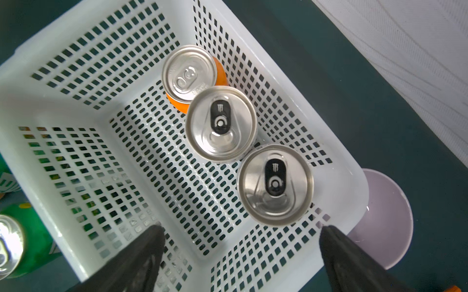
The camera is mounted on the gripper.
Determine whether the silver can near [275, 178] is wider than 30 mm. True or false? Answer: True.
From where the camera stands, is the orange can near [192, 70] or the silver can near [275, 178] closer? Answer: silver can
